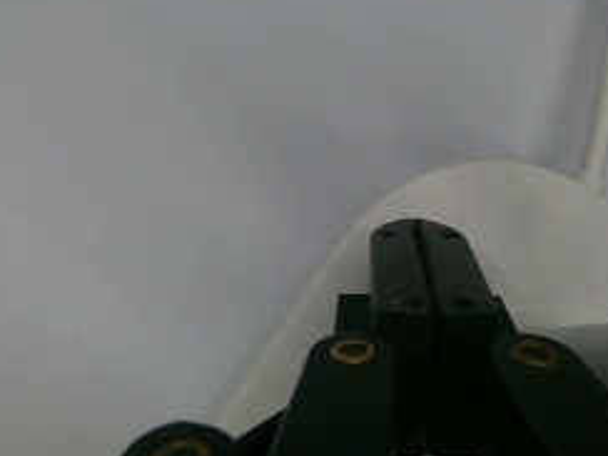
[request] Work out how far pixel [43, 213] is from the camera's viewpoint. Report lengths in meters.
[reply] About 0.133 meters.
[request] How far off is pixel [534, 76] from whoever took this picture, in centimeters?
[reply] About 16.7 centimeters from the camera.
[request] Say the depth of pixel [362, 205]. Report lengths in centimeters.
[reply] About 14.7 centimeters.
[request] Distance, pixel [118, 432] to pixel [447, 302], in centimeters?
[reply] Close to 8.6 centimeters.
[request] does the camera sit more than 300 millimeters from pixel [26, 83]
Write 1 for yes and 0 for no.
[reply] 0
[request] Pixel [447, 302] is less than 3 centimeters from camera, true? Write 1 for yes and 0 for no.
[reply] 0
